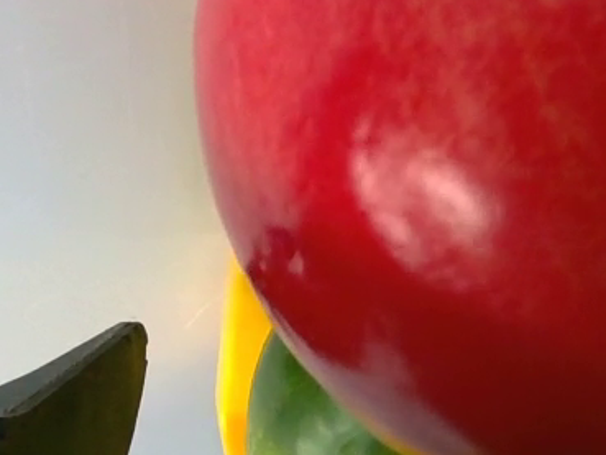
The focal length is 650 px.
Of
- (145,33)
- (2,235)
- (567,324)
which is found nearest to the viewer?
(567,324)

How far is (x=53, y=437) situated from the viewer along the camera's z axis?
10.2 centimetres

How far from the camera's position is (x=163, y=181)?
174 millimetres

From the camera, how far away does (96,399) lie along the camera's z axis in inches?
4.75

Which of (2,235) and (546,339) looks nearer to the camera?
(546,339)

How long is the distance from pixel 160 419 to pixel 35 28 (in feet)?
0.77

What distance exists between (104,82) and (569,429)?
119 mm

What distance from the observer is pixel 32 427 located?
96 millimetres

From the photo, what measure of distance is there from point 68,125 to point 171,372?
0.499 feet

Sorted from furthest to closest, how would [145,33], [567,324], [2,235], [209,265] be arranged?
1. [209,265]
2. [2,235]
3. [145,33]
4. [567,324]

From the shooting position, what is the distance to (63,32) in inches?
5.13

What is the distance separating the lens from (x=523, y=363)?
5.9cm

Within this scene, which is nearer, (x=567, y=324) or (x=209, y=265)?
(x=567, y=324)

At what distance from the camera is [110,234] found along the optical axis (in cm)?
18.6

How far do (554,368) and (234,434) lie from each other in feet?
0.60

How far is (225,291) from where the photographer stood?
23.1cm

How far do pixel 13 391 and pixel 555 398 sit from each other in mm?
83

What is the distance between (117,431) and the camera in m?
0.13

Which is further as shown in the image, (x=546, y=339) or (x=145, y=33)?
(x=145, y=33)

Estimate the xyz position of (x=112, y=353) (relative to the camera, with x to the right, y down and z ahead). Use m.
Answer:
(-0.038, 0.025, 0.129)

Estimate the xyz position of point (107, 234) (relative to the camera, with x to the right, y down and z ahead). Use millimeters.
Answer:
(-55, 2, 185)

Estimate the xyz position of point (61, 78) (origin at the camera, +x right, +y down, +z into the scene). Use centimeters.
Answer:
(-5.1, -3.1, 13.9)
